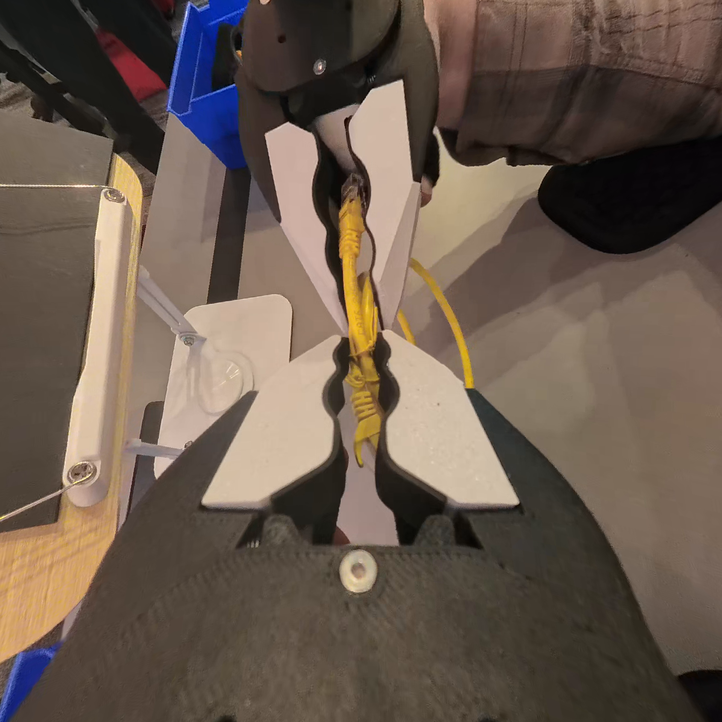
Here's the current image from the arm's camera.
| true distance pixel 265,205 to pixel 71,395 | 0.346 metres. |
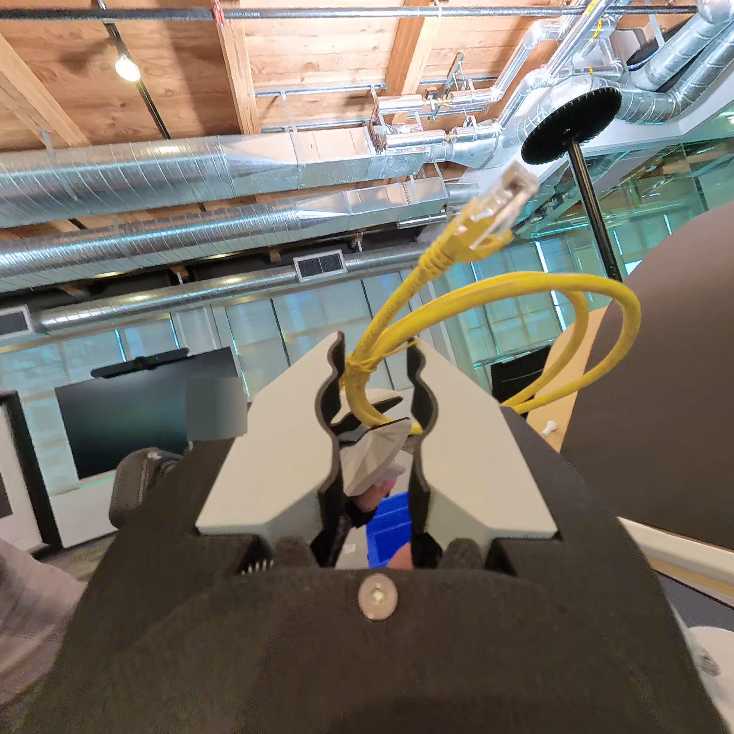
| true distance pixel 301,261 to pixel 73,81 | 2.607 metres. |
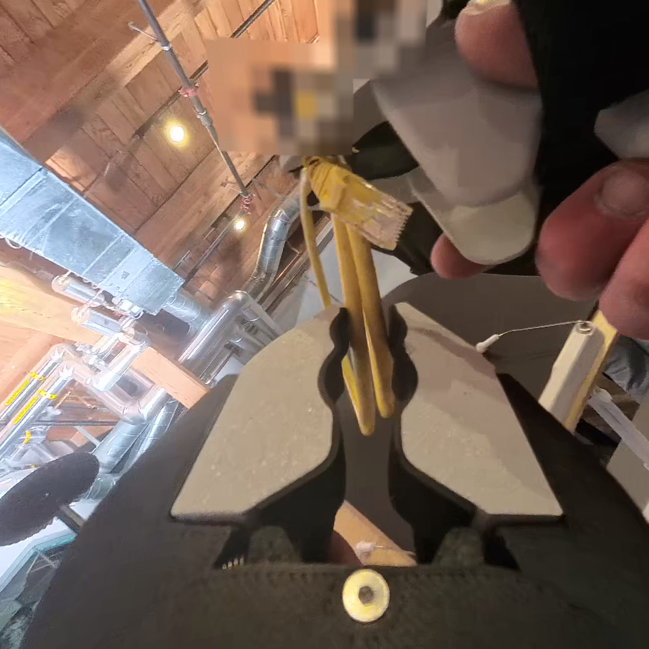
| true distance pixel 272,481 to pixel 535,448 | 0.051 metres. |
